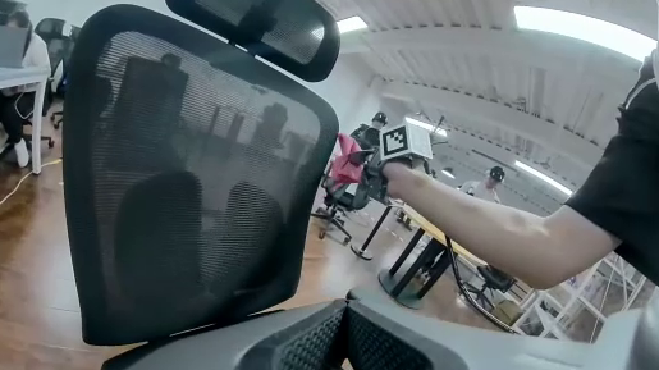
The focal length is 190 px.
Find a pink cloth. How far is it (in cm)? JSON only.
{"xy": [344, 173], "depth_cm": 46.6}
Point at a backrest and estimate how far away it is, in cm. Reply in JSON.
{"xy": [196, 152], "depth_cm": 24.1}
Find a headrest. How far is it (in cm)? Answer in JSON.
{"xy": [293, 39], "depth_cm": 29.7}
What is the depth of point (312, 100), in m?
0.379
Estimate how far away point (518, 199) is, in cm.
370.3
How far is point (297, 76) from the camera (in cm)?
35.0
